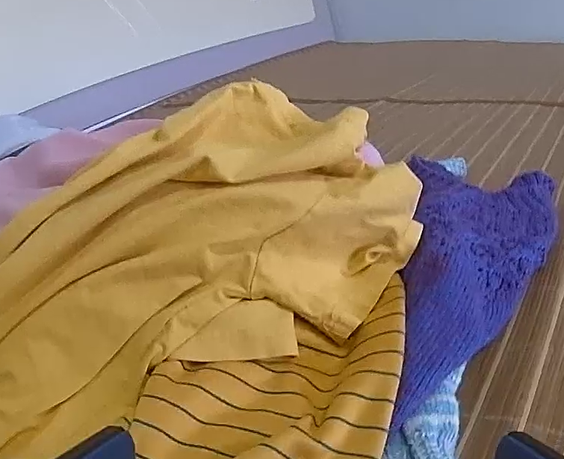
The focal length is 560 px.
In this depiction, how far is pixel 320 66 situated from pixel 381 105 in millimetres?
478

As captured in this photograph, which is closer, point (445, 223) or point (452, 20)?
point (445, 223)

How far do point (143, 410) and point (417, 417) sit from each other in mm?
132

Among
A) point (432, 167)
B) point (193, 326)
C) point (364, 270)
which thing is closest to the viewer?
point (193, 326)

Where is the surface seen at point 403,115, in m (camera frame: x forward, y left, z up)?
(0.794, -0.175, 0.170)

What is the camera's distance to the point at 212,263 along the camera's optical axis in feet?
0.960

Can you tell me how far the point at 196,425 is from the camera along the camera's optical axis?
0.250 m

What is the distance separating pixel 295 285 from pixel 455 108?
1.944 feet

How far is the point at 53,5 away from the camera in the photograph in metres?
1.098

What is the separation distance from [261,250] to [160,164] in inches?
3.25

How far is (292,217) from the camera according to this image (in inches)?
11.90

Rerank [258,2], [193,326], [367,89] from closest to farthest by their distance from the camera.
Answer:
[193,326], [367,89], [258,2]

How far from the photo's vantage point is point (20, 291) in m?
0.277

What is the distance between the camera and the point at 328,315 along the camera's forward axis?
303 mm

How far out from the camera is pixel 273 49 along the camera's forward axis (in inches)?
65.03

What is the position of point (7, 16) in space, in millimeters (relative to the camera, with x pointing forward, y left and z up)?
(1011, 572, 466)

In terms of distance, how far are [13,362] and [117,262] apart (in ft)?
0.257

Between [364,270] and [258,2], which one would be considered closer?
[364,270]

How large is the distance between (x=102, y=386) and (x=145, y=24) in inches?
47.70

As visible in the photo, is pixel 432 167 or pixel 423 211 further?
pixel 432 167

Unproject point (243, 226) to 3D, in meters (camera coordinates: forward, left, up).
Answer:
(0.299, 0.020, 0.002)

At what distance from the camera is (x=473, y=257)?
1.139 ft

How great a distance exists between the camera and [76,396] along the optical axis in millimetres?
268
